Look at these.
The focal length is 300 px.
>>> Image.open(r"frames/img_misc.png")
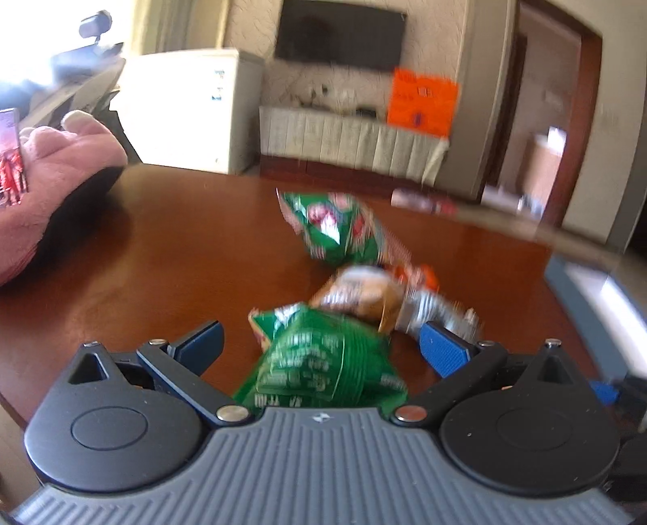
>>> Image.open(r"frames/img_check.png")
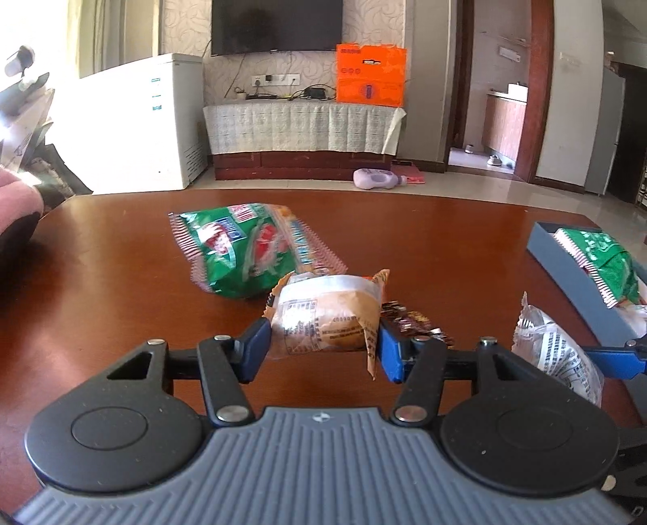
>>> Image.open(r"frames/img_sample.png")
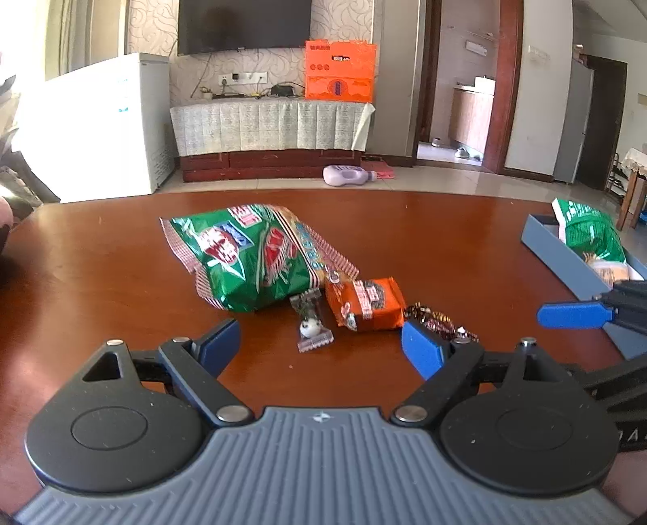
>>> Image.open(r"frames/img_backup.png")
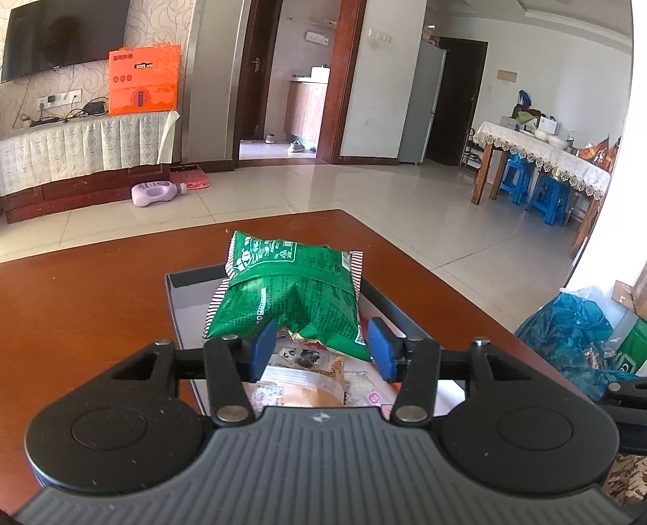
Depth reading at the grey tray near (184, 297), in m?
The grey tray near (184, 297) sits about 0.23 m away.
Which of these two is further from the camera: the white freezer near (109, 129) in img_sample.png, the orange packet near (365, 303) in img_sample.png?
The white freezer is more distant.
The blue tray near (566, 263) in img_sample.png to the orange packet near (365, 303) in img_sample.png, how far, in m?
Roughly 0.26 m in a straight line.
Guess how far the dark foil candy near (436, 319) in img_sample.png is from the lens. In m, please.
Its depth is about 0.21 m.
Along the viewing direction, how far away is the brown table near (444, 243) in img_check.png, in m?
Its depth is about 0.34 m.
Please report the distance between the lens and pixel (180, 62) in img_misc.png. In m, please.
1.41 m from the camera.
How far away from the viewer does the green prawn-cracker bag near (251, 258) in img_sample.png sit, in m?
The depth is 0.20 m.
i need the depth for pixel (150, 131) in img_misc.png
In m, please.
The camera is 1.66 m from pixel (150, 131) in img_misc.png.
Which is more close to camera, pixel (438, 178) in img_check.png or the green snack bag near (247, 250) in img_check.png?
The green snack bag near (247, 250) in img_check.png.
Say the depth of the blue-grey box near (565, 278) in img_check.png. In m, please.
Close to 0.25 m.
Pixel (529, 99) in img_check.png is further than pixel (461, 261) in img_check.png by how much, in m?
Around 1.69 m, I think.
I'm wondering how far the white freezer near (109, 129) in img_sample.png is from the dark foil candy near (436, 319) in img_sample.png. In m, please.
It's about 1.80 m.
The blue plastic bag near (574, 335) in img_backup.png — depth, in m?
Approximately 0.58 m.
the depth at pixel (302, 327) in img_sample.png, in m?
About 0.21 m.
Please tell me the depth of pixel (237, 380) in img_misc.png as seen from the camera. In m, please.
0.19 m.
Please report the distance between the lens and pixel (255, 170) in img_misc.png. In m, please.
Depth: 2.08 m.
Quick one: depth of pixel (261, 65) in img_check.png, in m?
Its depth is about 1.80 m.
